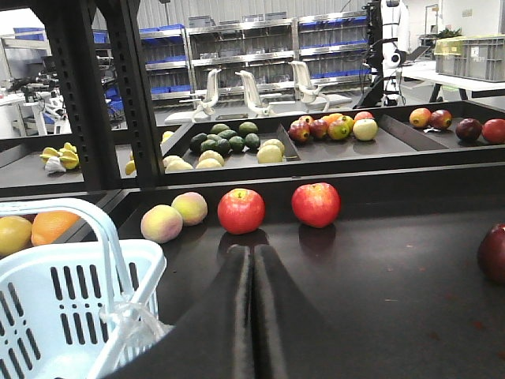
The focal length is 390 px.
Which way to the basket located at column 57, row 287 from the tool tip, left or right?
Left!
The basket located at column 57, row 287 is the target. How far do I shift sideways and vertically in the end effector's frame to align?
Left 23.4 centimetres; down 23.1 centimetres.
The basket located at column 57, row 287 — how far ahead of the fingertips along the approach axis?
30.7 centimetres.
